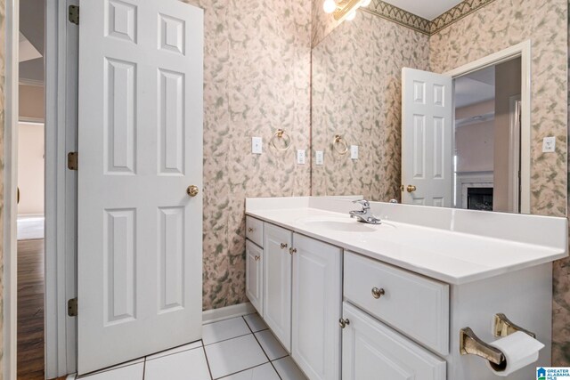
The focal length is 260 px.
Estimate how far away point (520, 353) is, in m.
0.567
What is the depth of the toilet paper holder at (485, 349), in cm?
57.9
